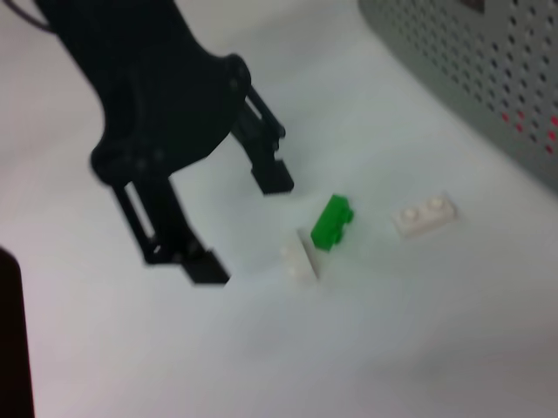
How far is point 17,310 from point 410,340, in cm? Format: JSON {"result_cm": 26.0}
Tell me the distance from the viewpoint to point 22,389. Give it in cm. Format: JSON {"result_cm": 32.1}
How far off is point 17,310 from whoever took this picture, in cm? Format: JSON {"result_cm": 36.0}
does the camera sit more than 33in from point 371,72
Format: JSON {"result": false}
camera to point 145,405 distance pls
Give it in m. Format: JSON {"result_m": 0.291}
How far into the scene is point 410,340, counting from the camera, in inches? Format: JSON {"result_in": 10.6}
